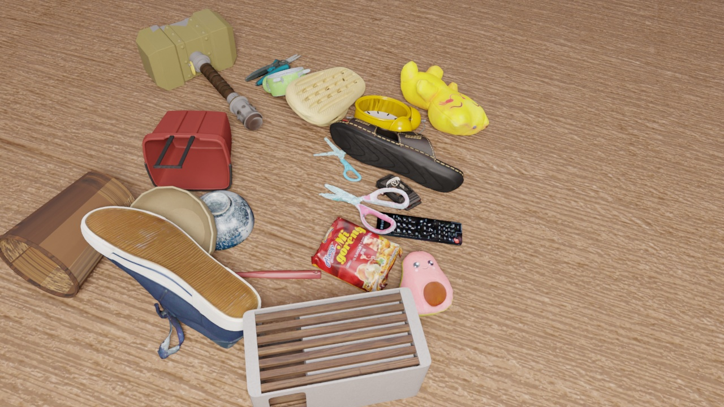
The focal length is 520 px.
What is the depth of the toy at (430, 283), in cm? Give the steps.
Edge pixels: (406, 255), (443, 311)
True size parallel to the image plane ~ 10.7 cm
Size in pixels = sqrt((443 - 406)**2 + (311 - 255)**2) = 67 px
Distance from the camera = focal length * true size / size in pixels = 520 * 10.7 / 67 = 83.0 cm
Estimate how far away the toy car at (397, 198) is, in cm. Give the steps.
Edge pixels: (381, 177), (416, 206)
True size parallel to the image plane ~ 8.1 cm
Size in pixels = sqrt((416 - 381)**2 + (206 - 177)**2) = 45 px
Distance from the camera = focal length * true size / size in pixels = 520 * 8.1 / 45 = 93.6 cm
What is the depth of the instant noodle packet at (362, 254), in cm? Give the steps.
Edge pixels: (323, 239), (389, 271)
True size parallel to the image plane ~ 12.3 cm
Size in pixels = sqrt((389 - 323)**2 + (271 - 239)**2) = 73 px
Distance from the camera = focal length * true size / size in pixels = 520 * 12.3 / 73 = 87.6 cm
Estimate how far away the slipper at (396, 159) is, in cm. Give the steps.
Edge pixels: (330, 125), (463, 176)
True size parallel to the image plane ~ 26.4 cm
Size in pixels = sqrt((463 - 330)**2 + (176 - 125)**2) = 142 px
Distance from the camera = focal length * true size / size in pixels = 520 * 26.4 / 142 = 96.7 cm
